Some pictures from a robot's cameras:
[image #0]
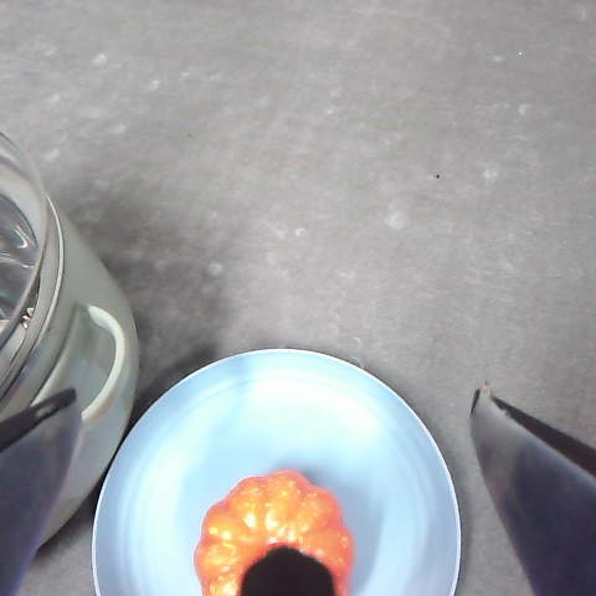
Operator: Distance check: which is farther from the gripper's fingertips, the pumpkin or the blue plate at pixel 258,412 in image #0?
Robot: The blue plate
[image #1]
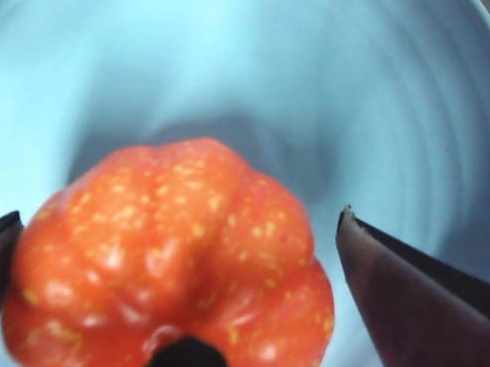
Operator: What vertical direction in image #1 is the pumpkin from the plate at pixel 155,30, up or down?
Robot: Down
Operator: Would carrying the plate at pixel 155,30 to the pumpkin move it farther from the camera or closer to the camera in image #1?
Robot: Closer
